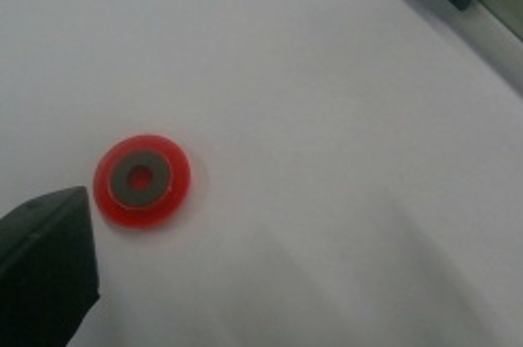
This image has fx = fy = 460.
Q1. Before I do anything, I need to know how wide the small red wheel at (x=140, y=178) is. Reply in plain English.
A1. The small red wheel at (x=140, y=178) has a width of 1.1 inches.

Q2. Can you tell how far the small red wheel at (x=140, y=178) is from the camera? Reply in plain English.
A2. Looking through the camera, the small red wheel at (x=140, y=178) is about 5.2 inches away.

